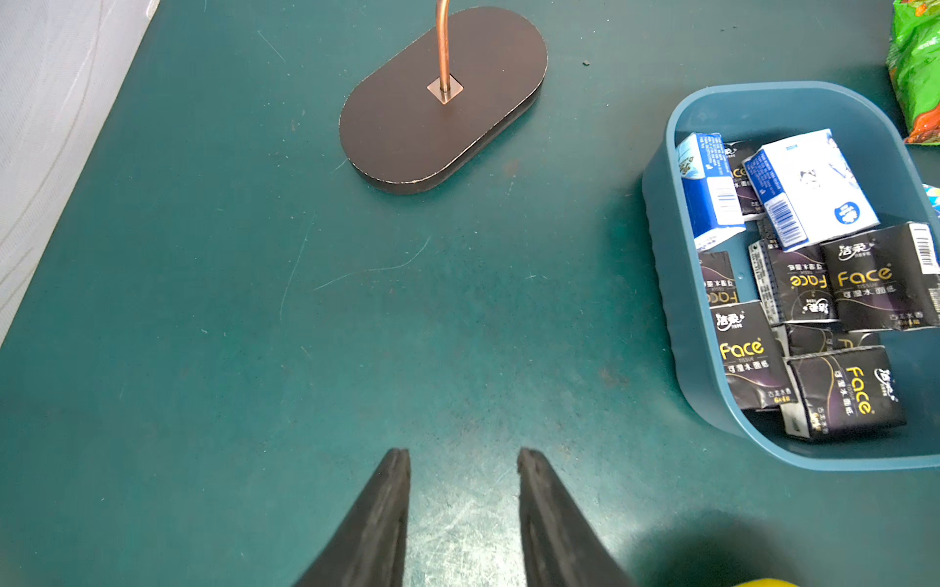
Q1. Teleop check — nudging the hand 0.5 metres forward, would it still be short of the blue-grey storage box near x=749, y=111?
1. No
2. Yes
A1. 1

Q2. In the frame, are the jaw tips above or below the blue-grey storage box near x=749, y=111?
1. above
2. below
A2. 2

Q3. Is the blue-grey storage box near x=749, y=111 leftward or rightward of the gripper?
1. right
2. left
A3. 1

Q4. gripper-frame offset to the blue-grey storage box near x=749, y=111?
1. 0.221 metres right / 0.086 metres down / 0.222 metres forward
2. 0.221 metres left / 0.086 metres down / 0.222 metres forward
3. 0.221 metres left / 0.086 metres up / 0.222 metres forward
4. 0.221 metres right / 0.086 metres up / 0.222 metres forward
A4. 4

